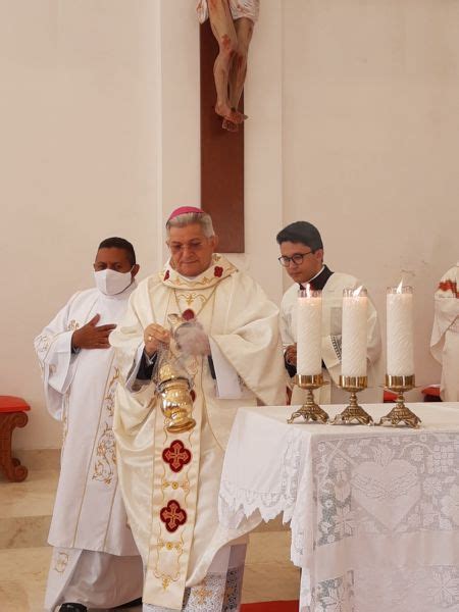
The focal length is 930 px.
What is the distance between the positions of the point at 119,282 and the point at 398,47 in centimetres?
434

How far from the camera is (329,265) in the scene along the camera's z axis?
26.1ft

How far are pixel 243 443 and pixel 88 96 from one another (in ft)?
15.6

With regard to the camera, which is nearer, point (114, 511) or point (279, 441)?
point (279, 441)

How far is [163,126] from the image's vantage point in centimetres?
749

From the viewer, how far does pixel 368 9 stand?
26.3 ft

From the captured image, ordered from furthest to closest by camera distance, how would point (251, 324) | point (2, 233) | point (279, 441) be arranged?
point (2, 233) → point (251, 324) → point (279, 441)

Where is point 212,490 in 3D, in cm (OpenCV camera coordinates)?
(-7, 77, 391)

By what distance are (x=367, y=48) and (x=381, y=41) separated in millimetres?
145

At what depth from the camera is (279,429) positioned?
3.07m

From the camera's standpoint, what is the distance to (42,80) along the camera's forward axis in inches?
289

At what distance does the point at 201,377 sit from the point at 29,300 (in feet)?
11.8

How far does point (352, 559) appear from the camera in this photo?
9.25 ft

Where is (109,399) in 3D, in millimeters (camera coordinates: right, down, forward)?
(-608, 473, 4730)

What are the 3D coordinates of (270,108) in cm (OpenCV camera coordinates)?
(34, -163, 770)

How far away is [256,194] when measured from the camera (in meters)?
7.64

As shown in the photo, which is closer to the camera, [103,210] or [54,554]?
[54,554]

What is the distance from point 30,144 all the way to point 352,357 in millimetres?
4968

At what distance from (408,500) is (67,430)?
92.8 inches

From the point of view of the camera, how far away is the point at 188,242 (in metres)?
4.02

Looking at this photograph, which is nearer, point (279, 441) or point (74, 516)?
point (279, 441)

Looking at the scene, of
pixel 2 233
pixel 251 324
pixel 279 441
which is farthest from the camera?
pixel 2 233

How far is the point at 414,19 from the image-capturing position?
8094 millimetres
